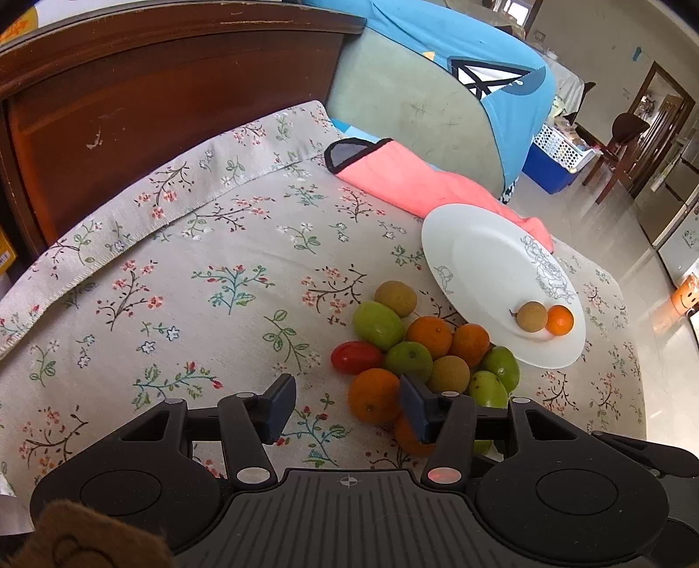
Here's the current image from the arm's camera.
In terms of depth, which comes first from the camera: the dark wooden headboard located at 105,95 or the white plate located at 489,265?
the dark wooden headboard
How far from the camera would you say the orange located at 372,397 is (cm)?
16.8 centimeters
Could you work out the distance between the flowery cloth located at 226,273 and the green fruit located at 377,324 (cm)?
11.2 centimeters
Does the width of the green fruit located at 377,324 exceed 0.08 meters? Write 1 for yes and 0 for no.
0
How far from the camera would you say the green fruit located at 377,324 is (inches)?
7.9 inches
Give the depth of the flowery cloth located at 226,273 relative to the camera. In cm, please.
22.1 centimeters
